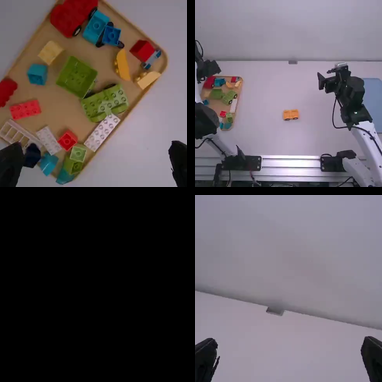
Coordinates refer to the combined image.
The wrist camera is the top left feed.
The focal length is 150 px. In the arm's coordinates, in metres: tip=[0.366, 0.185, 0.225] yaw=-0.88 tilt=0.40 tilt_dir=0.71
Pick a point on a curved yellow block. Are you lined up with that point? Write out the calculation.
Curved yellow block: pixel (122, 66)
Going straight down, the gripper lands at: (98, 104)
Error right in the picture ≈ 0.050 m
Error up in the picture ≈ 0.077 m
Picture right, in the arm's axes = (cos(yaw), sin(yaw)) = (cos(-0.88), sin(-0.88)) = (0.637, -0.771)
Picture up, in the arm's axes = (-sin(yaw), cos(yaw)) = (0.771, 0.637)
Move = error right × picture right + error up × picture up = 0.050 × (0.637, -0.771) + 0.077 × (0.771, 0.637) = (0.091, 0.010) m
New position = tip + move = (0.366, 0.185) + (0.091, 0.010) = (0.457, 0.195) m
Distance to move = √(0.091² + 0.010²) = 0.092 m
Lined up (within 0.02 m)? 0.092 ≥ 0.02, so no
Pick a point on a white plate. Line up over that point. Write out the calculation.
White plate: pixel (102, 131)
Going straight down, the gripper lands at: (98, 104)
Error right in the picture ≈ 0.008 m
Error up in the picture ≈ -0.062 m
Picture right, in the arm's axes = (cos(yaw), sin(yaw)) = (cos(-0.88), sin(-0.88)) = (0.637, -0.771)
Picture up, in the arm's axes = (-sin(yaw), cos(yaw)) = (0.771, 0.637)
Move = error right × picture right + error up × picture up = 0.008 × (0.637, -0.771) + (-0.062) × (0.771, 0.637) = (-0.043, -0.046) m
New position = tip + move = (0.366, 0.185) + (-0.043, -0.046) = (0.323, 0.139) m
Distance to move = √((-0.043)² + (-0.046)²) = 0.063 m
Lined up to begin with (within 0.02 m)? 0.063 ≥ 0.02, so no
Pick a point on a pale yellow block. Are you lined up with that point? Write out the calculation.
Pale yellow block: pixel (50, 52)
Going straight down, the gripper lands at: (98, 104)
Error right in the picture ≈ -0.098 m
Error up in the picture ≈ 0.109 m
Picture right, in the arm's axes = (cos(yaw), sin(yaw)) = (cos(-0.88), sin(-0.88)) = (0.637, -0.771)
Picture up, in the arm's axes = (-sin(yaw), cos(yaw)) = (0.771, 0.637)
Move = error right × picture right + error up × picture up = -0.098 × (0.637, -0.771) + 0.109 × (0.771, 0.637) = (0.022, 0.145) m
New position = tip + move = (0.366, 0.185) + (0.022, 0.145) = (0.388, 0.330) m
Distance to move = √(0.022² + 0.145²) = 0.147 m
Lined up (within 0.02 m)? 0.147 ≥ 0.02, so no
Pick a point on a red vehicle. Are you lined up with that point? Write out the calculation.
Red vehicle: pixel (70, 17)
Going straight down, the gripper lands at: (98, 104)
Error right in the picture ≈ -0.052 m
Error up in the picture ≈ 0.174 m
Picture right, in the arm's axes = (cos(yaw), sin(yaw)) = (cos(-0.88), sin(-0.88)) = (0.637, -0.771)
Picture up, in the arm's axes = (-sin(yaw), cos(yaw)) = (0.771, 0.637)
Move = error right × picture right + error up × picture up = -0.052 × (0.637, -0.771) + 0.174 × (0.771, 0.637) = (0.101, 0.151) m
New position = tip + move = (0.366, 0.185) + (0.101, 0.151) = (0.467, 0.336) m
Distance to move = √(0.101² + 0.151²) = 0.182 m
Lined up (within 0.02 m)? 0.182 ≥ 0.02, so no
